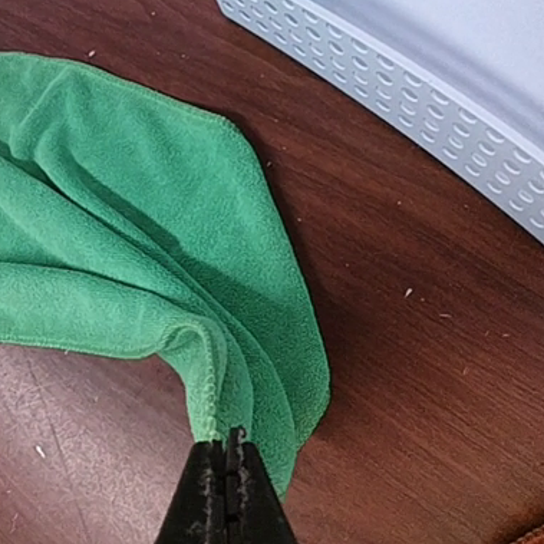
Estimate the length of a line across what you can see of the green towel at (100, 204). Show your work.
Actual span ≈ 17.1 cm
Endpoints: (52, 346), (141, 88)
Apparent span = sqrt((141 - 52)^2 + (346 - 88)^2) = 273 px
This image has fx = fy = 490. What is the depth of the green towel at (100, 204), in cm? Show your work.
Distance = focal length * actual span / apparent span = 490 * 17.1 / 273 = 30.7 cm
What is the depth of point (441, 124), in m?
0.215
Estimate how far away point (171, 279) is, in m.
0.259
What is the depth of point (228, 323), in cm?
24.9
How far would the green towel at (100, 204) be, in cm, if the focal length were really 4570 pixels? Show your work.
Distance = focal length * actual span / apparent span = 4570 * 17.1 / 273 = 286.3 cm
